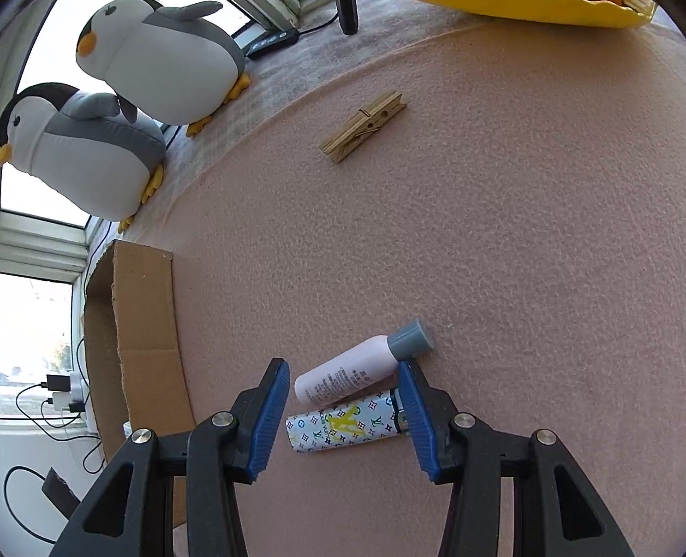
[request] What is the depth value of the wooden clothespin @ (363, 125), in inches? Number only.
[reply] 5.9
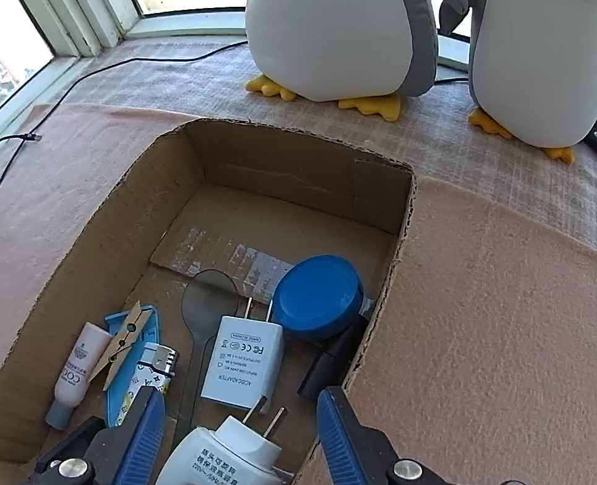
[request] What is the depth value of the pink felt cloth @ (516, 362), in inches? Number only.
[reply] 7.6
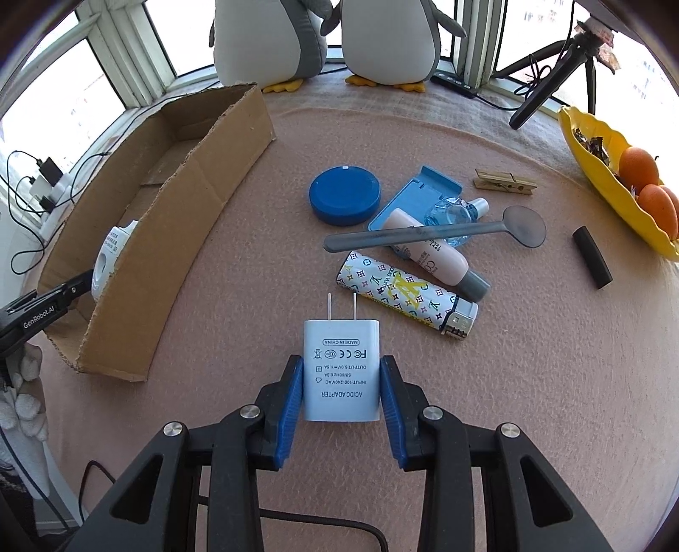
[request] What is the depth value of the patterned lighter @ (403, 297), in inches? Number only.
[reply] 5.4
